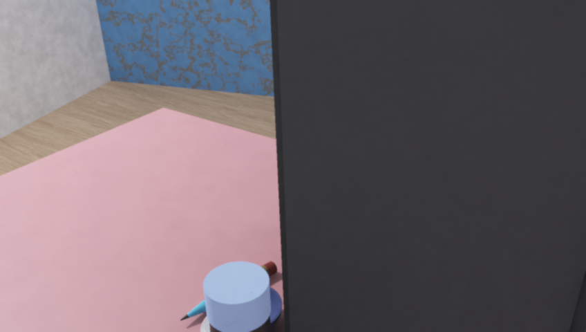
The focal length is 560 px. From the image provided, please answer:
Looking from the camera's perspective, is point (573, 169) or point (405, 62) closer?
point (405, 62)

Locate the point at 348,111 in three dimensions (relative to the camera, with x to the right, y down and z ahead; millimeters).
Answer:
(29, -28, 291)

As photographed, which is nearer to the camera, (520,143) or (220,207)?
(520,143)

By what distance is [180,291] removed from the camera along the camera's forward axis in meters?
0.707

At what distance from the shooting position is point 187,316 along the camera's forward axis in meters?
0.651

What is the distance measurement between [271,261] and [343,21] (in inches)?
20.88

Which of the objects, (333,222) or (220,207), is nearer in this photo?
(333,222)

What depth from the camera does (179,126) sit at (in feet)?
3.878

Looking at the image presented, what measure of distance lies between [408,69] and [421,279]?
0.136 metres

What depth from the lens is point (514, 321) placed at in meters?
0.363

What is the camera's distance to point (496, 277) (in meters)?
0.346

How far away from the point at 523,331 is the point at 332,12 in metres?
0.248

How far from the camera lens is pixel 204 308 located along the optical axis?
2.169 ft

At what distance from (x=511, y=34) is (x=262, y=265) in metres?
0.510

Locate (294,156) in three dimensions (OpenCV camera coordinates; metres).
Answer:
(0.001, -0.005, 0.302)

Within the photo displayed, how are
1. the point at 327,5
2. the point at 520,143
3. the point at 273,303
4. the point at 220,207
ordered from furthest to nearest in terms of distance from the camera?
the point at 220,207
the point at 273,303
the point at 520,143
the point at 327,5

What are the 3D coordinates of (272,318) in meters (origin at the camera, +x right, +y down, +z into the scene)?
(-0.024, 0.177, 0.645)

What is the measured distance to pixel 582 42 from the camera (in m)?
0.278

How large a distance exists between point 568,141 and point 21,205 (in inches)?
33.53

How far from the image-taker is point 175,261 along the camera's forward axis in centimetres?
76.3

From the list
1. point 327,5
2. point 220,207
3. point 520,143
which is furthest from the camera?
point 220,207

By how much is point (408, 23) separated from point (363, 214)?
111 mm

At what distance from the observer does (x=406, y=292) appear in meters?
0.349
